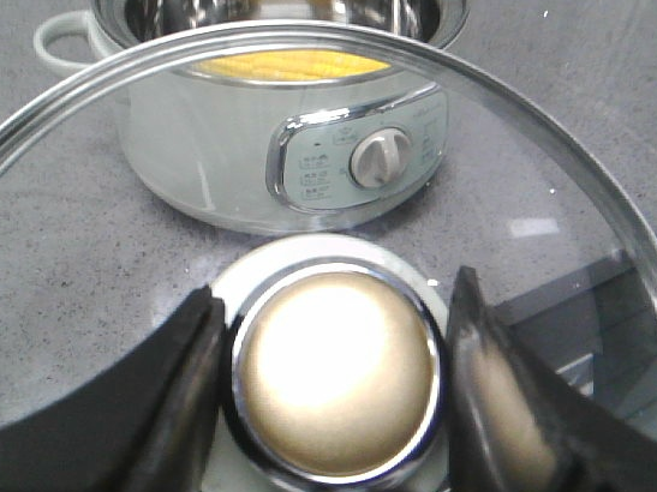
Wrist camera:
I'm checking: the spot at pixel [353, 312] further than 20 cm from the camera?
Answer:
Nope.
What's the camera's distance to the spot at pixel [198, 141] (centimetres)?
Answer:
33.3
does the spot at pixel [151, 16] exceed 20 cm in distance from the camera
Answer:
Yep.
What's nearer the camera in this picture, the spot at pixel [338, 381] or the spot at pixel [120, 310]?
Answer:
spot at pixel [338, 381]
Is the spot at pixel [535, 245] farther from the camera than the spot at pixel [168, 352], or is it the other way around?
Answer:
spot at pixel [535, 245]
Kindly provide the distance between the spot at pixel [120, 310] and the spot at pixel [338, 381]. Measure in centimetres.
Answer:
28.9
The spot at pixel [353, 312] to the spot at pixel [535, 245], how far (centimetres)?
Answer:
33.0
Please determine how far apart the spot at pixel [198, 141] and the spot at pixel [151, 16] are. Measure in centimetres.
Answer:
13.6
